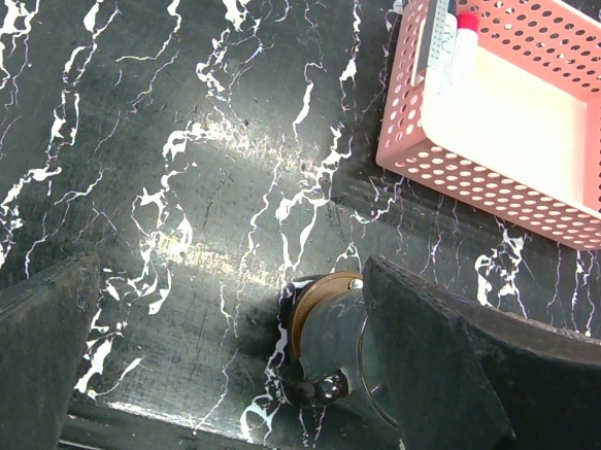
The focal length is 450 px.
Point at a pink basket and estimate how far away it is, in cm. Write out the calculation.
Pixel: (515, 145)
Edges: (503, 217), (588, 19)
Size in the image = sqrt((588 - 503)^2 + (217 - 19)^2) = 215 px
Physical size ≈ 21.6 cm
Depth = focal length * physical size / size in the image = 450 * 21.6 / 215 = 45.2 cm
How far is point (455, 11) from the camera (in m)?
0.454
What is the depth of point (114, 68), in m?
0.363
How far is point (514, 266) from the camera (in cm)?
45.0
